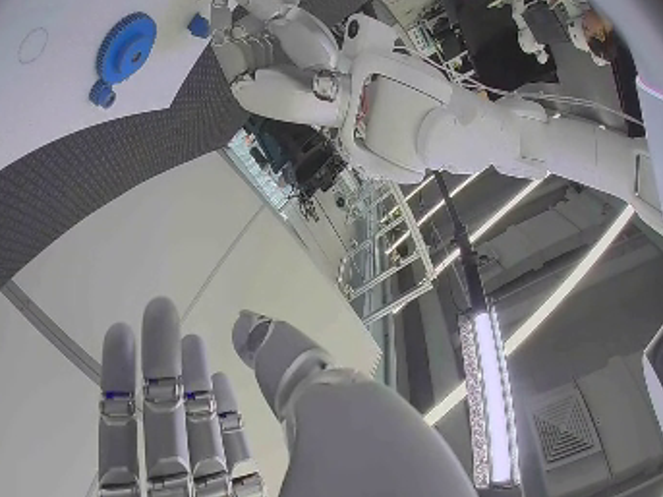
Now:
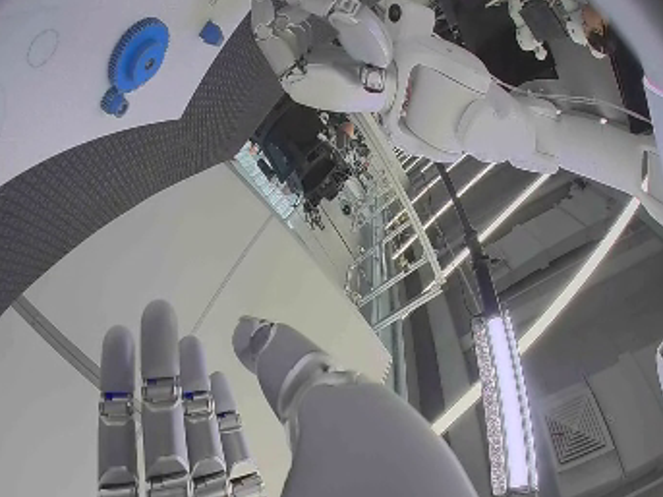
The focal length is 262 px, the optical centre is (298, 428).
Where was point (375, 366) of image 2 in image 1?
[365, 360]
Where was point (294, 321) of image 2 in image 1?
[289, 316]
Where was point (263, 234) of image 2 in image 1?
[255, 224]
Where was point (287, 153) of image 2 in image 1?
[281, 143]
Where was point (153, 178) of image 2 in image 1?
[142, 167]
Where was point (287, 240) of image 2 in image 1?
[279, 231]
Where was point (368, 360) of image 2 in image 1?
[358, 354]
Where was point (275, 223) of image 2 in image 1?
[267, 213]
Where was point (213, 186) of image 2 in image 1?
[204, 174]
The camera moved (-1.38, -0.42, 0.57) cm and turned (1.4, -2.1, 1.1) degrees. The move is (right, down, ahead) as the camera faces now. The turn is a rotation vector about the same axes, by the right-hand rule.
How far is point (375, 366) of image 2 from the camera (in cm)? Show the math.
Same point in image 1: (365, 360)
Lens distortion: too large to triangulate
Depth by eye ≈ 160.4 cm
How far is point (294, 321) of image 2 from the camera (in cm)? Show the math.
Same point in image 1: (289, 316)
Lens distortion: too large to triangulate
Depth by eye ≈ 132.6 cm
